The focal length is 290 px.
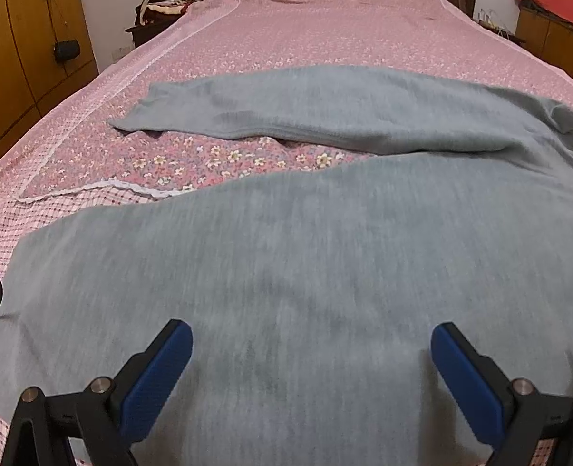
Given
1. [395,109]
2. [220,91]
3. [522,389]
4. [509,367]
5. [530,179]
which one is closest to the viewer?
[522,389]

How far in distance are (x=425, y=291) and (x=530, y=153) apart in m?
0.204

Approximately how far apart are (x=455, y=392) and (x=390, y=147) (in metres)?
0.183

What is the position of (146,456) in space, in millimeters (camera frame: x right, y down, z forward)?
(-61, 92, 86)

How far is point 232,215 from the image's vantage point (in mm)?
164

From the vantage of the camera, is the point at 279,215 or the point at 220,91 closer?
the point at 279,215

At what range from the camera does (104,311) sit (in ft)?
0.429

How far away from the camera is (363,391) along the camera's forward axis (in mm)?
103

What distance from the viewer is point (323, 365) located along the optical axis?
111 mm

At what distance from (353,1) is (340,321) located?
5.238 feet

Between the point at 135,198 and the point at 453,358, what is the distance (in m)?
0.205

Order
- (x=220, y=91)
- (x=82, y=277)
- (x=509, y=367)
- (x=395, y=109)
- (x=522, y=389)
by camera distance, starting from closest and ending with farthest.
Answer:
(x=522, y=389)
(x=509, y=367)
(x=82, y=277)
(x=395, y=109)
(x=220, y=91)

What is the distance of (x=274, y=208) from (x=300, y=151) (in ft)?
0.225

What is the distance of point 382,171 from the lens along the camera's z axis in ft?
0.621

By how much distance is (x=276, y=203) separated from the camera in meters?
0.168

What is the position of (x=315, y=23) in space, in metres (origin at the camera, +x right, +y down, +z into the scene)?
(0.063, -0.538, 0.615)

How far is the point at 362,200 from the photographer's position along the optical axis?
16.9 cm

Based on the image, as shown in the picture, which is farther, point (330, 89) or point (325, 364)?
point (330, 89)

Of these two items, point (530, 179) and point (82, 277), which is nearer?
point (82, 277)

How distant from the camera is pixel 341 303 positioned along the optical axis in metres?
0.129

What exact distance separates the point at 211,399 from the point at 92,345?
71 millimetres

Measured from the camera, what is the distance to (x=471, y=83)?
0.316 m

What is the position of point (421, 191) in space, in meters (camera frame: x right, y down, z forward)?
(0.088, -0.028, 0.178)
